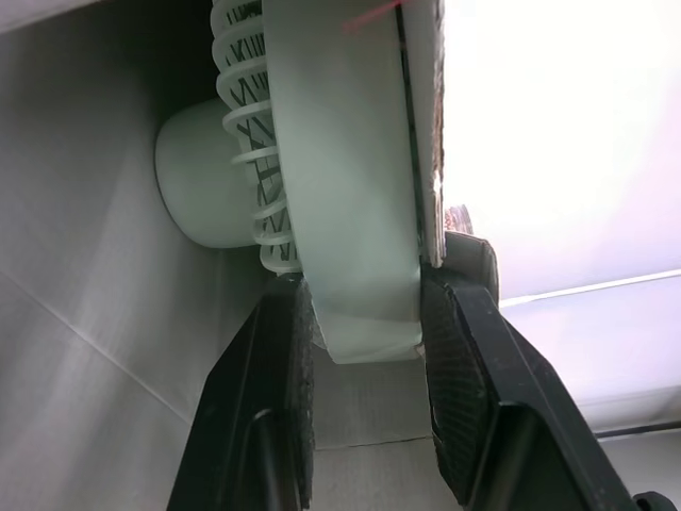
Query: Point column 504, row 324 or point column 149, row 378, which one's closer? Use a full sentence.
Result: Between point column 149, row 378 and point column 504, row 324, the one closer to the camera is point column 504, row 324.
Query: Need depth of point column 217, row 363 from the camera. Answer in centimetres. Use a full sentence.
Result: In camera coordinates, point column 217, row 363 has a depth of 6.9 centimeters.
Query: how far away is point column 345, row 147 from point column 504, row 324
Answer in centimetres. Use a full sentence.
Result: Point column 504, row 324 and point column 345, row 147 are 4.2 centimeters apart.
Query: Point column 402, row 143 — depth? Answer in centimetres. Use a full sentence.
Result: Measured from the camera, point column 402, row 143 is 7.8 centimeters away.
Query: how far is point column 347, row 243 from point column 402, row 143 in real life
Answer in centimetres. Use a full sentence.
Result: The direct distance between point column 402, row 143 and point column 347, row 243 works out to 2.2 centimeters.
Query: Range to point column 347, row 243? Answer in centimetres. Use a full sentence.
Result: The distance from the camera to point column 347, row 243 is 8.5 centimeters.
